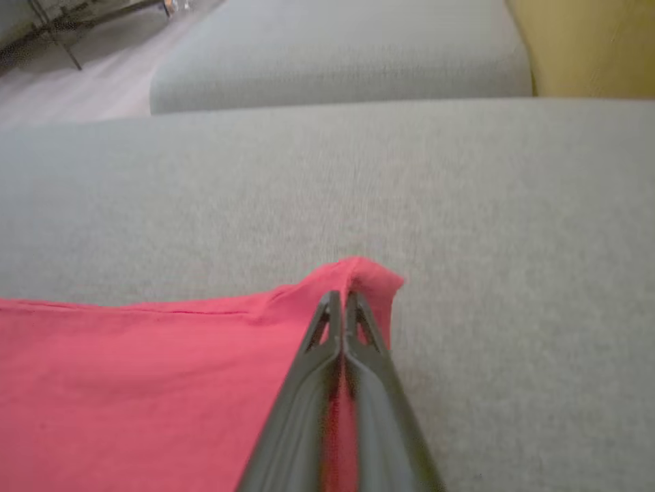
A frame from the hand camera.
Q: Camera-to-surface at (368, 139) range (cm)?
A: 26.0
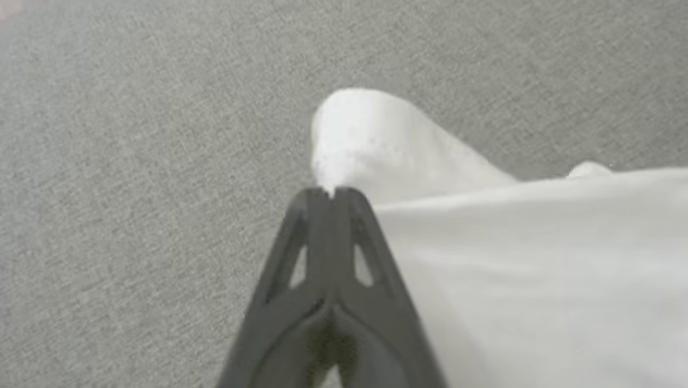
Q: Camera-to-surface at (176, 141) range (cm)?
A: 23.3
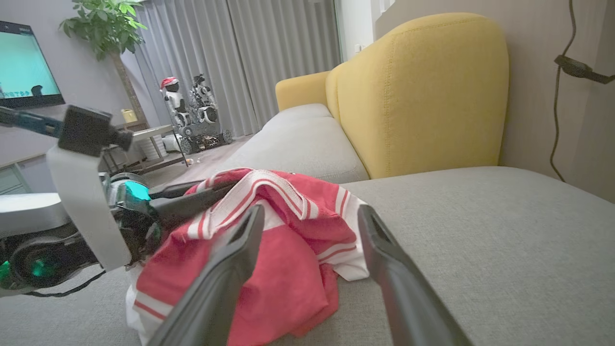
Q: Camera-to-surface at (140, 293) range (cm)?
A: 17.6
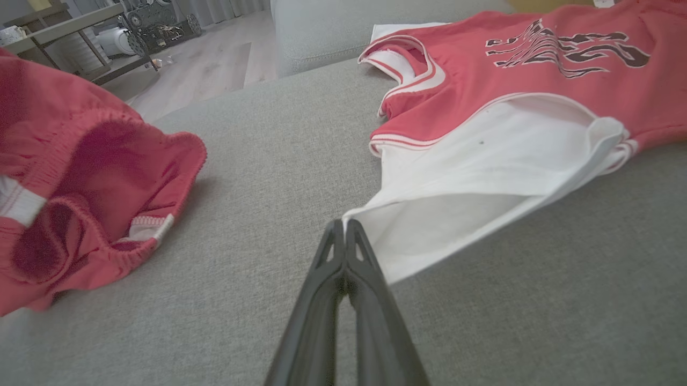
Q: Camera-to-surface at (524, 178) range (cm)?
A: 11.6
